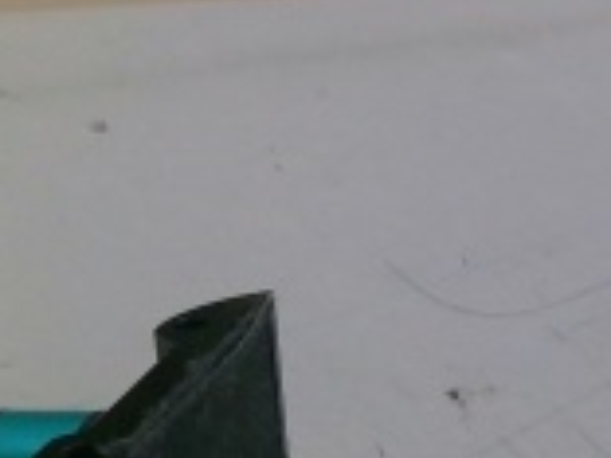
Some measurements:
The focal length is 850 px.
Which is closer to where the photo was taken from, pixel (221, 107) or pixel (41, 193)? pixel (41, 193)
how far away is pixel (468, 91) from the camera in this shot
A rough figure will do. 36 centimeters
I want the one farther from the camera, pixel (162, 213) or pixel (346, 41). pixel (346, 41)
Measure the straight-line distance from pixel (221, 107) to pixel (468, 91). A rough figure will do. 10 centimeters
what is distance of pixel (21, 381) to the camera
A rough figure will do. 21 centimeters
